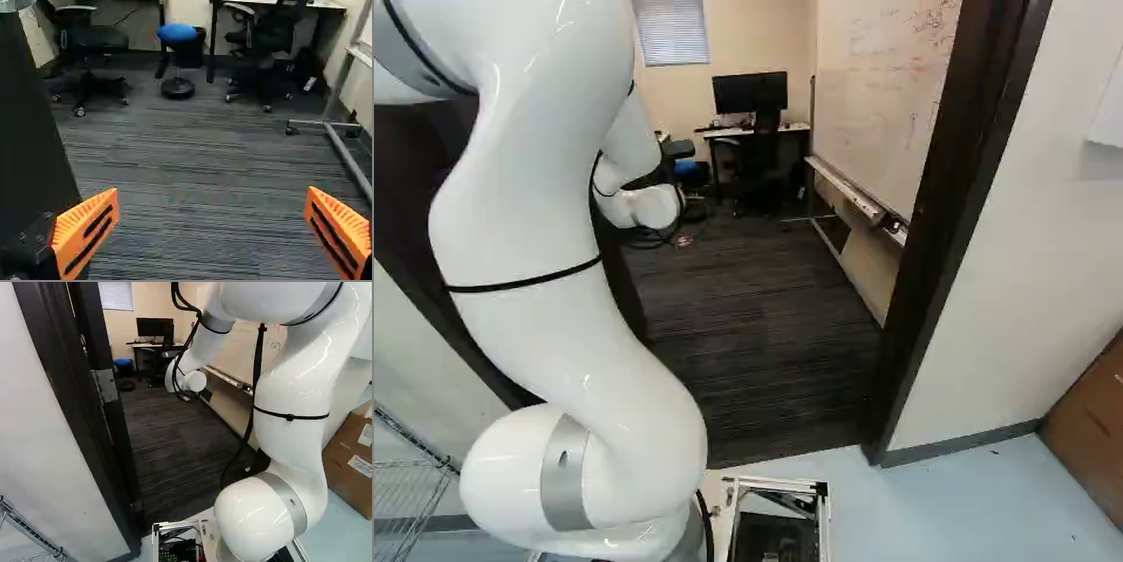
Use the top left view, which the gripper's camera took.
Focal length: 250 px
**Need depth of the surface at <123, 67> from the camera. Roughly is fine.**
2.9 m

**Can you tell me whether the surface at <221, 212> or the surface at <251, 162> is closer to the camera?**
the surface at <221, 212>

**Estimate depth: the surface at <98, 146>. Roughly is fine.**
1.8 m

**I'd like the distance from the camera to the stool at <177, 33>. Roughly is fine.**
2.0 m

